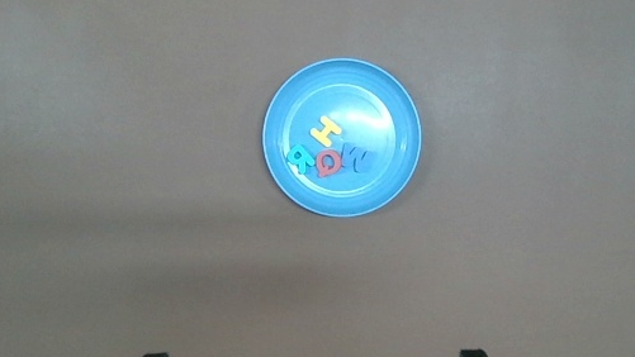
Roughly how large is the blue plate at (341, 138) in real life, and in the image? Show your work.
Actual size ~ 19.7 cm
Edges: (262, 137), (420, 137)
Size in the image = 420 - 262 = 158 px
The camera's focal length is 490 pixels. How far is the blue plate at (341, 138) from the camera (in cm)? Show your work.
Distance = focal length * actual size / size in the image = 490 * 19.7 / 158 = 61.1 cm
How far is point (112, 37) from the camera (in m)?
0.63
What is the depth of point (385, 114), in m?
0.63
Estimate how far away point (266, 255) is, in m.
0.65
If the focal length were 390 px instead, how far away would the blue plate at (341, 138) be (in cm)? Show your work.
Distance = focal length * actual size / size in the image = 390 * 19.7 / 158 = 48.6 cm
